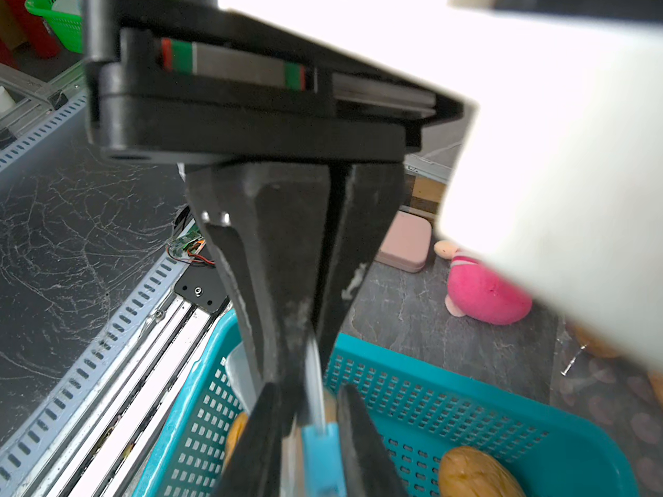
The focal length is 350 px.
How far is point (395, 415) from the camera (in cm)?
35.8
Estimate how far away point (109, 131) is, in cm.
6.3
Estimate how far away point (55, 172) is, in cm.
57.6
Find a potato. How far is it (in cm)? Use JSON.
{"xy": [479, 487], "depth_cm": 30.1}
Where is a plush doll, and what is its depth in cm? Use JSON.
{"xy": [483, 297], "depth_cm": 40.1}
